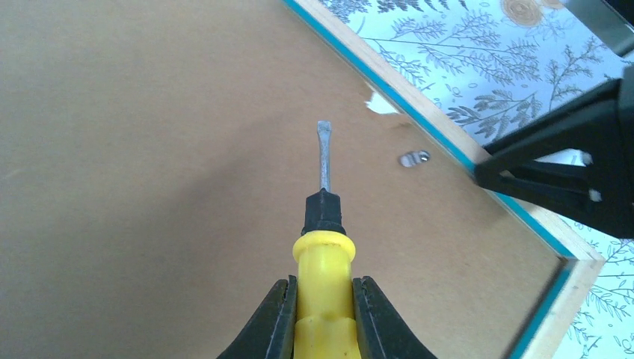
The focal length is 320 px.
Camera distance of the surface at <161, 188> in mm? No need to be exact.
Around 191 mm
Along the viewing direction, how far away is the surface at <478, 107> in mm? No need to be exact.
Around 249 mm
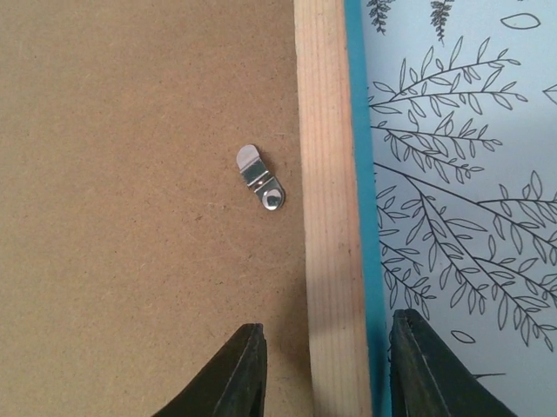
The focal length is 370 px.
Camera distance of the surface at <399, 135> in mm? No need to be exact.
Around 106 mm
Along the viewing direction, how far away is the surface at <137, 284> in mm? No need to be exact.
Around 137 mm
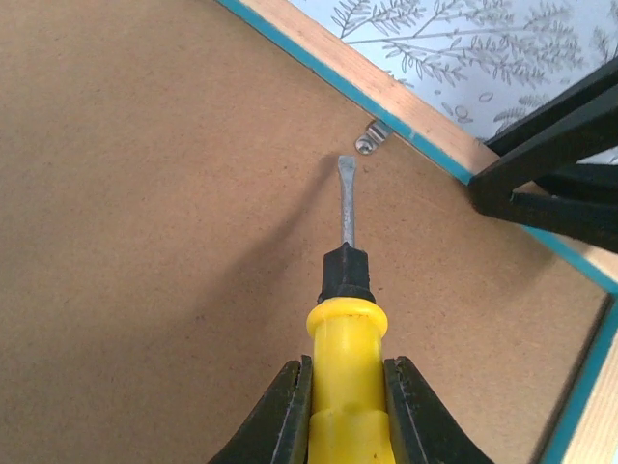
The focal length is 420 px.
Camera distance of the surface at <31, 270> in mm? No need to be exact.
Around 136 mm
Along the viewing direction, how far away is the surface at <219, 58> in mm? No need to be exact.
Around 167 mm
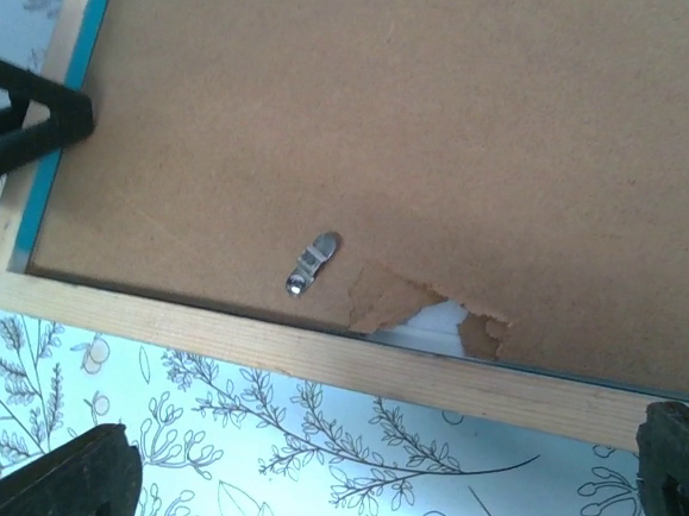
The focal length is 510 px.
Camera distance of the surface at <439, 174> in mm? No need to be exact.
Around 162 mm
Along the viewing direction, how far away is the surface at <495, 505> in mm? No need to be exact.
Around 144 mm
